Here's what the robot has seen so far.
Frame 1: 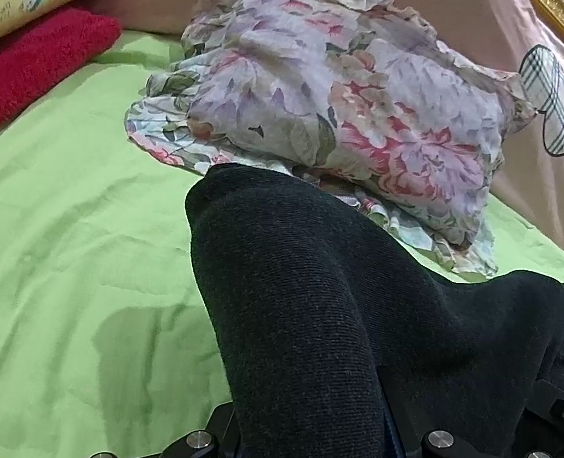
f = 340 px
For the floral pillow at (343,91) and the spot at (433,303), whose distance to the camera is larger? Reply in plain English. Probably the floral pillow at (343,91).
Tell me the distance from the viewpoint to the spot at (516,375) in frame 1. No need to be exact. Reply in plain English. That's 13 centimeters.
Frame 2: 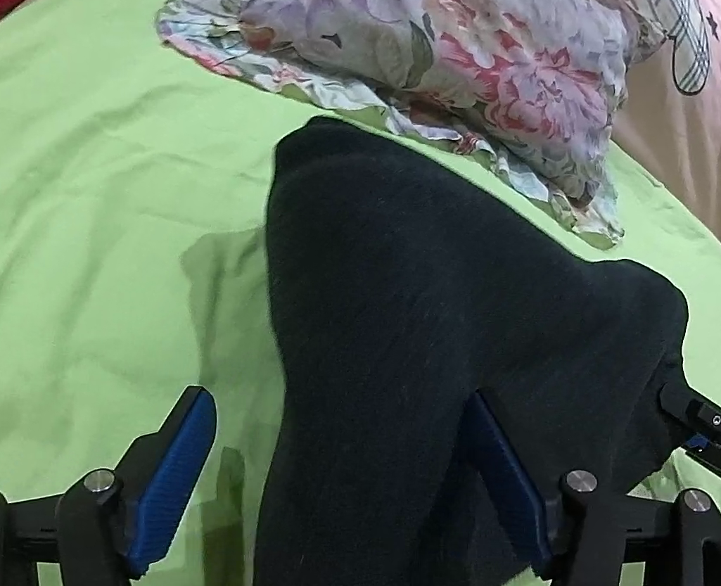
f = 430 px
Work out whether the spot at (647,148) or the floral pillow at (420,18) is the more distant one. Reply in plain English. The spot at (647,148) is deeper.
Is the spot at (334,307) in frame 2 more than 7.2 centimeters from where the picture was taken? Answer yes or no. yes
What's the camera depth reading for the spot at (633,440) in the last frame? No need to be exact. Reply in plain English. 18 centimeters or so.
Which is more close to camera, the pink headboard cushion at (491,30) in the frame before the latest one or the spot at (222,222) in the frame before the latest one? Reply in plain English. Looks like the spot at (222,222) in the frame before the latest one.
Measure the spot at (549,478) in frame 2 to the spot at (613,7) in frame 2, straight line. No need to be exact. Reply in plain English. It comes to 46 centimeters.
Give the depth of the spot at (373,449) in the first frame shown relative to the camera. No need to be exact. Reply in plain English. Looks like 7 centimeters.
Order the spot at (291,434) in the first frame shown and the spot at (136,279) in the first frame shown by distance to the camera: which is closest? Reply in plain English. The spot at (291,434) in the first frame shown is nearer.
